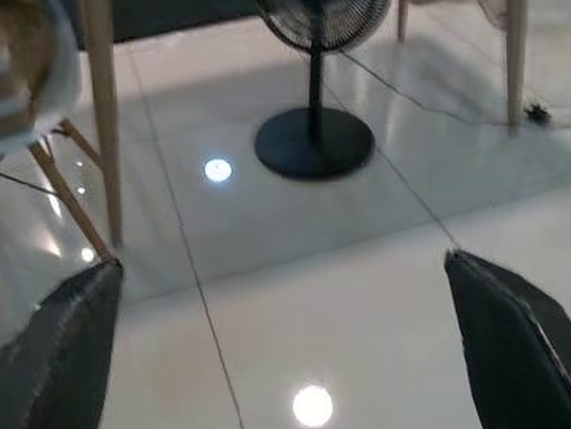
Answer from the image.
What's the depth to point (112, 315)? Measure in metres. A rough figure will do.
Looks like 0.10 metres.

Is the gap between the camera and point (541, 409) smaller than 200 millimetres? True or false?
True

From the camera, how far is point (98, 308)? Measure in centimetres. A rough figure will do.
Maybe 9 centimetres.

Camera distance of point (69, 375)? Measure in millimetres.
It's about 78 millimetres away.

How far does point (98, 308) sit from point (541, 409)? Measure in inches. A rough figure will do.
Somewhere around 3 inches.

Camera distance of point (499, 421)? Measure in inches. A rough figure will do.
Depth: 4 inches.

